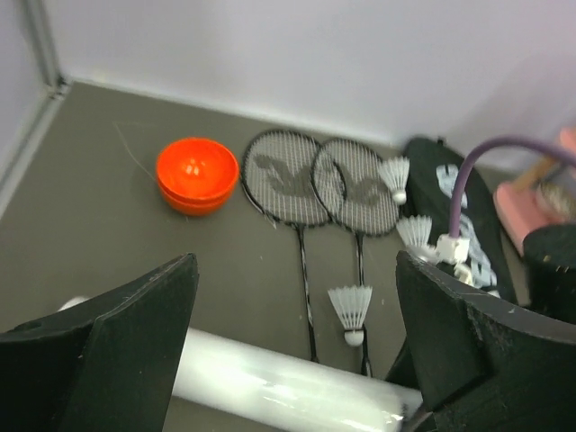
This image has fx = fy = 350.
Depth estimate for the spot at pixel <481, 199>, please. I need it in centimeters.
I'd say 77.0 centimeters.

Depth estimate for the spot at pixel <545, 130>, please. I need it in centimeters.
I'd say 85.4 centimeters.

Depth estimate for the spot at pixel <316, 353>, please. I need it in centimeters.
I'd say 47.6 centimeters.

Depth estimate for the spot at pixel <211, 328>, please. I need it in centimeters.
I'd say 45.5 centimeters.

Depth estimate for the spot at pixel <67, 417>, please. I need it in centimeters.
I'd say 6.9 centimeters.

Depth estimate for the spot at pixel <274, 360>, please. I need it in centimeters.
I'd say 33.3 centimeters.

